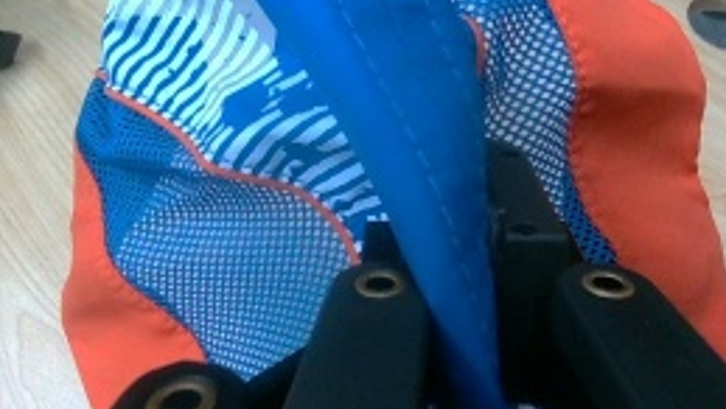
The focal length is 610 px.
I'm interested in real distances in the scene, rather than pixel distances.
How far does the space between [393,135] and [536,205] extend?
0.023 meters

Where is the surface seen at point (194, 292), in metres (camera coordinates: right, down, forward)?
(-0.037, 0.019, 0.139)

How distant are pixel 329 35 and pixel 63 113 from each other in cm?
31.7

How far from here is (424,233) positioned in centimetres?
7.8

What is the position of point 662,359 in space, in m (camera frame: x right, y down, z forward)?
(0.029, 0.015, 0.059)

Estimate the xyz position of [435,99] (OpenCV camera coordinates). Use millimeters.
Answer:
(11, -15, 86)

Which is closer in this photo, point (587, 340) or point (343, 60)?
point (587, 340)

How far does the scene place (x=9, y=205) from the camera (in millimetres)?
329

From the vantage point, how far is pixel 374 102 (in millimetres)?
83

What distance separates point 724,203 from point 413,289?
0.268m

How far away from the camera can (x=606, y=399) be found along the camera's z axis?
0.060 meters

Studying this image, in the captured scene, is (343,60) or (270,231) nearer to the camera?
(343,60)

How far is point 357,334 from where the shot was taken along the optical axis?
67 millimetres

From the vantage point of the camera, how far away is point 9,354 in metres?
0.291

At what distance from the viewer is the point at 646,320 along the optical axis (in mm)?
65

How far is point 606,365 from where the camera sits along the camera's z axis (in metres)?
0.060

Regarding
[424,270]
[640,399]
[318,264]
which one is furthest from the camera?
[318,264]

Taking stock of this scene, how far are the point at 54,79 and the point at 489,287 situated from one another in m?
0.360

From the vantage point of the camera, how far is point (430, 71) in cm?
8.8

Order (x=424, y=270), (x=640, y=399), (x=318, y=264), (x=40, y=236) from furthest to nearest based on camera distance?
(x=40, y=236) > (x=318, y=264) > (x=424, y=270) > (x=640, y=399)

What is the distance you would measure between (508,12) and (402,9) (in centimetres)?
4.6

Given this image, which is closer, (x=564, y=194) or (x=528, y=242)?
(x=528, y=242)
